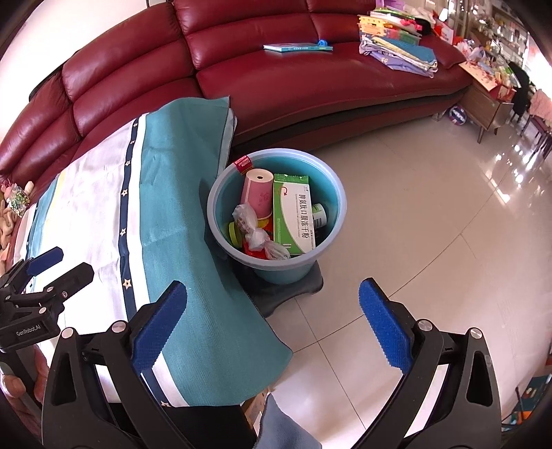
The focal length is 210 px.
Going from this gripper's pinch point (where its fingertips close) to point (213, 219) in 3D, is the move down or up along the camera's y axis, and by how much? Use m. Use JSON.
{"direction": "up", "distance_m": 0.043}

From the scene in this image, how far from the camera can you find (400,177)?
0.855 meters

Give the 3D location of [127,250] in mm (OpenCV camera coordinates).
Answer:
(-221, 41, 265)

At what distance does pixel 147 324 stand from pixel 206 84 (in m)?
0.866

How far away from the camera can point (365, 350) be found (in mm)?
556

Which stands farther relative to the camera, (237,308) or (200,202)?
(200,202)

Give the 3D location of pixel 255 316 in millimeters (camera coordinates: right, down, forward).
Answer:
(-30, 163, 343)

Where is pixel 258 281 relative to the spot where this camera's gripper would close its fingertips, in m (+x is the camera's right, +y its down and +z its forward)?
(-0.042, 0.120, 0.424)

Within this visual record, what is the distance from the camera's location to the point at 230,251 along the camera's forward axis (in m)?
0.305

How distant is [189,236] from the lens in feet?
0.877

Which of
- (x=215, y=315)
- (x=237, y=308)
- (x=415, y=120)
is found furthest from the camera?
(x=415, y=120)

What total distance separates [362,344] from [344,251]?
1.112 feet

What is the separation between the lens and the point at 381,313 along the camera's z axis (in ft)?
0.262

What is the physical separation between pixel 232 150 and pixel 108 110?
761 millimetres

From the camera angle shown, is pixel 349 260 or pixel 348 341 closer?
pixel 348 341

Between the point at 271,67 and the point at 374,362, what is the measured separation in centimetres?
110.9

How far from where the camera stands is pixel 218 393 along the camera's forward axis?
0.176 metres

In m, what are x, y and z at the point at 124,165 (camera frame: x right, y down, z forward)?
(-0.324, -0.125, 0.367)

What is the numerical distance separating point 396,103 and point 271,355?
104.0 centimetres

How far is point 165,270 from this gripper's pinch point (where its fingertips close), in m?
0.184

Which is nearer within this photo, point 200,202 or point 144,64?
point 200,202

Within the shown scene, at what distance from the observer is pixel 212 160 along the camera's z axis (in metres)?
0.530

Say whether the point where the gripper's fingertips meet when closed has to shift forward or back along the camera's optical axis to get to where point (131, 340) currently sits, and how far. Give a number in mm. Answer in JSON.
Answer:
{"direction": "back", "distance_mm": 74}

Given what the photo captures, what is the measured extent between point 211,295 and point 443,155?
1364mm

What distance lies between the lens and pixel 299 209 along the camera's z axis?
15.01 inches

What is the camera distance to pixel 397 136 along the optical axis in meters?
0.990

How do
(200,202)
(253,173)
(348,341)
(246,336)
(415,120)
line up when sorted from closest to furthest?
(246,336), (200,202), (253,173), (348,341), (415,120)
